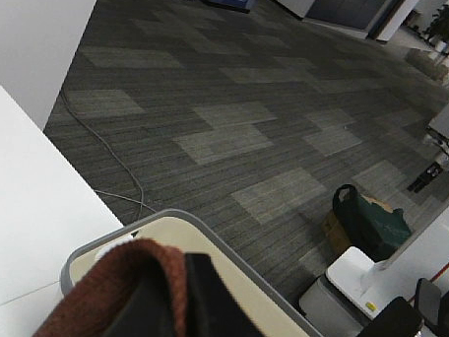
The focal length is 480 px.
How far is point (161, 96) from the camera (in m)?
3.401
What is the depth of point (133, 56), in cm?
371.7
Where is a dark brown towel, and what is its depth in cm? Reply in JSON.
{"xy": [79, 320], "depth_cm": 11.6}
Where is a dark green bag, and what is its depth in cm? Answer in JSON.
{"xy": [374, 230], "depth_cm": 249.0}
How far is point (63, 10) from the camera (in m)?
1.349
